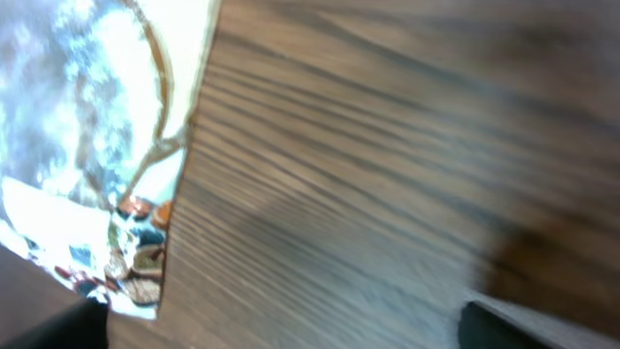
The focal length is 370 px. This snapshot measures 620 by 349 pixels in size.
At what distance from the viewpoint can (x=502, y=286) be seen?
10.4cm

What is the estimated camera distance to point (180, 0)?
127 millimetres

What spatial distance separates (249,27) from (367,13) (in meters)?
0.042

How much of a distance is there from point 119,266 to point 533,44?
0.590 ft

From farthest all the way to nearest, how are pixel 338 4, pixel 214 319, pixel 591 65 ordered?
pixel 214 319, pixel 338 4, pixel 591 65

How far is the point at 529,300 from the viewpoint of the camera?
0.332 feet

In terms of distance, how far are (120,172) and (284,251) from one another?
0.252ft

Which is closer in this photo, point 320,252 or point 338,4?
point 338,4

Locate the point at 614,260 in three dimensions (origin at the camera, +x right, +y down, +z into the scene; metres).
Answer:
(0.072, 0.020, 0.091)

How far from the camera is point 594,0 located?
83mm

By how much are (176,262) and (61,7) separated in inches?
4.43

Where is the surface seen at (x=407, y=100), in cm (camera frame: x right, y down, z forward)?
(2.7, -2.0, 10.6)

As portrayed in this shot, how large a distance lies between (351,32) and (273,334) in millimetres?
118

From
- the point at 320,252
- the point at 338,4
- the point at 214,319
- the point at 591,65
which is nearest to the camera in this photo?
the point at 591,65

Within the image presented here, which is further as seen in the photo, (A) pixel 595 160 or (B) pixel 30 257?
(B) pixel 30 257

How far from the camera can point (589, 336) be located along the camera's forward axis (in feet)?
0.316

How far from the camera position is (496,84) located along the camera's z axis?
95mm

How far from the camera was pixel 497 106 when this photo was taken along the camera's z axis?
0.314ft

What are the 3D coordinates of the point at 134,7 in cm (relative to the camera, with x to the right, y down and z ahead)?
(-6.0, -5.7, 12.5)

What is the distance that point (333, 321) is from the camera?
135 mm

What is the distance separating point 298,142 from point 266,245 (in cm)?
4.4

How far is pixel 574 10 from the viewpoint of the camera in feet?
0.278

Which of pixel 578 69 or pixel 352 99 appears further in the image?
pixel 352 99
